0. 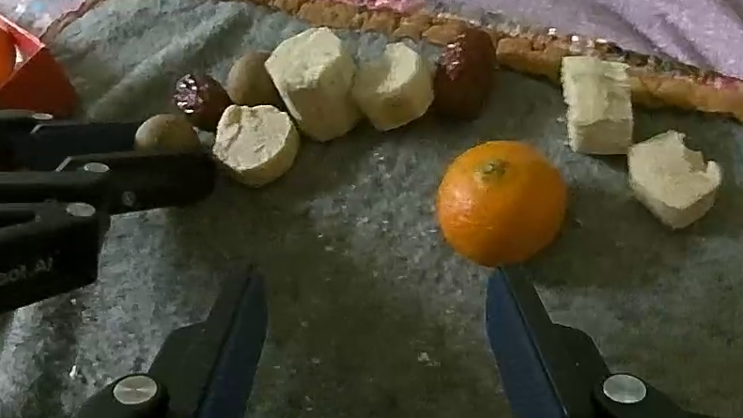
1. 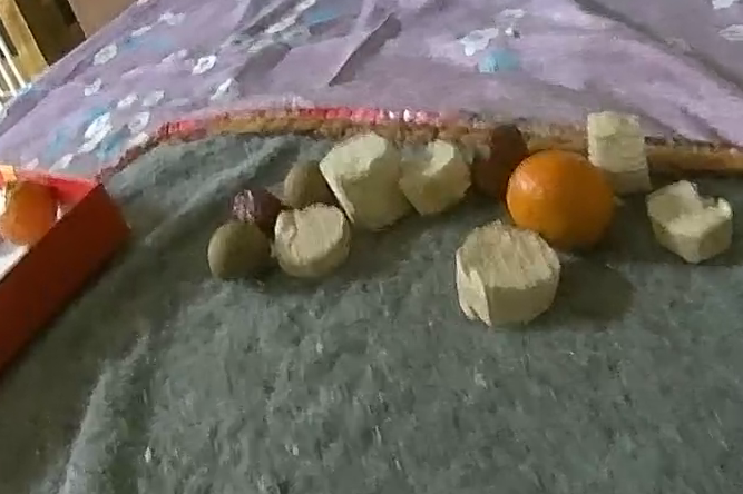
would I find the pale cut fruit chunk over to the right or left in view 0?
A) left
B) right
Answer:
A
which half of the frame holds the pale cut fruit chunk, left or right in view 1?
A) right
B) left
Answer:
A
